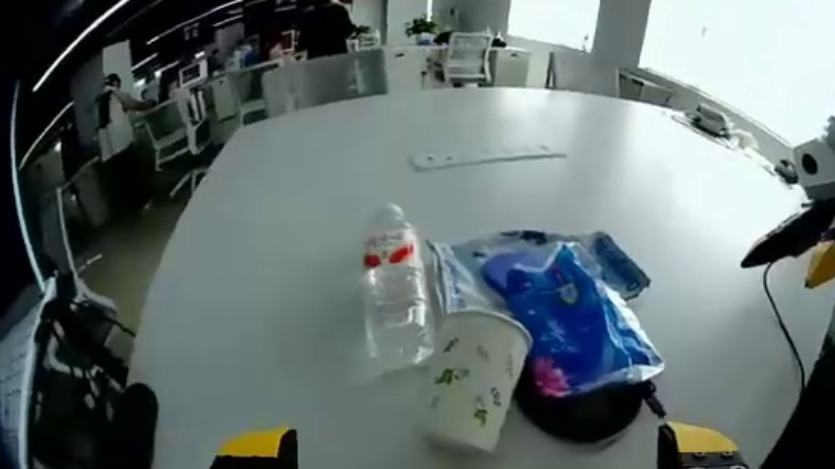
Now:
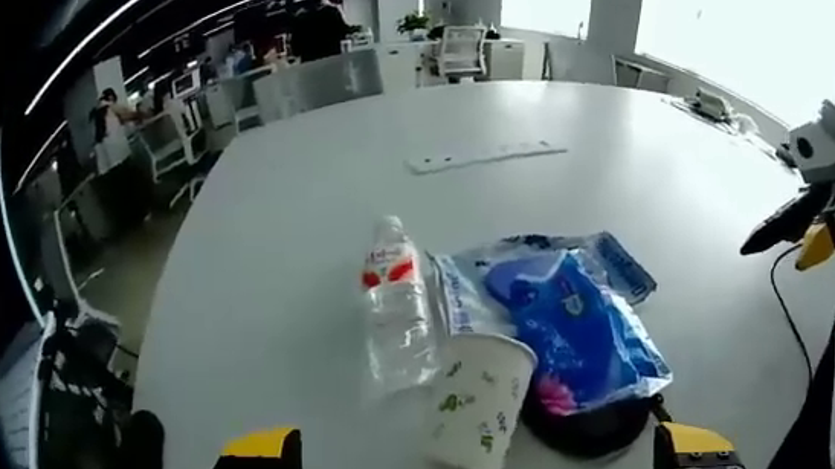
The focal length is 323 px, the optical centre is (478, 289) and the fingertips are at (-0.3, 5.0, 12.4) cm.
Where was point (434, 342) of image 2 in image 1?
[431, 324]
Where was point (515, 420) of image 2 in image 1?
[509, 397]
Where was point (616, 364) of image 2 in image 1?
[609, 350]
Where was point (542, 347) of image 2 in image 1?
[537, 332]
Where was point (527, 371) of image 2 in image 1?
[522, 350]
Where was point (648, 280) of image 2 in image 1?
[641, 276]
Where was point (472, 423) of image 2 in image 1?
[467, 397]
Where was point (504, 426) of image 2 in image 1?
[498, 402]
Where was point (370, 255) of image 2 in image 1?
[371, 239]
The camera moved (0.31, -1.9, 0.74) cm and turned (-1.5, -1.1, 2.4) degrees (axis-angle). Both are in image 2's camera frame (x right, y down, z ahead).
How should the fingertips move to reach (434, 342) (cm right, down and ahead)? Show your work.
Match in image 1: (431, 324)
Lens distortion: small
Without the rotation = (431, 324) rotated by (1.5, 1.1, -2.4) degrees = (439, 317)
Disparity in y = 317 − 342 = -25 px
Pixels from centre = 317 − 289 = 28 px
Depth = (focal length × move down − pixels from centre × move ahead) / disparity = (323 × (-1.9) − 28 × 0.74) / (-25) = (-613.7 − 20.72) / (-25) = -634.42 / (-25) = 25.4 cm
Right of the camera = (x − centre x) × depth / focal length = (434 − 478) × 25.4 / 323 = -3.5 cm
Down from the camera = (y − centre y) × depth / focal length = (342 − 289) × 25.4 / 323 = 4.2 cm
Offset = (right, down, depth) − fingertips = (-3.5, 4.2, 25.4) − (-0.3, 5.0, 12.4) = (-3.2, -0.8, 13.0) cm
Would the fingertips close on that exact spot? no
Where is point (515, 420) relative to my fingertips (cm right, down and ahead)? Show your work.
Match in image 1: (509, 397)
Lens distortion: too large to triangulate
Estimated depth ≈ 18.5 cm
Right of the camera ≈ 2.3 cm
Down from the camera ≈ 8.0 cm
Offset = (right, down, depth) − fingertips = (2.3, 8.0, 18.5) − (-0.3, 5.0, 12.4) = (2.6, 3.0, 6.1) cm
Would the fingertips close on that exact spot? no
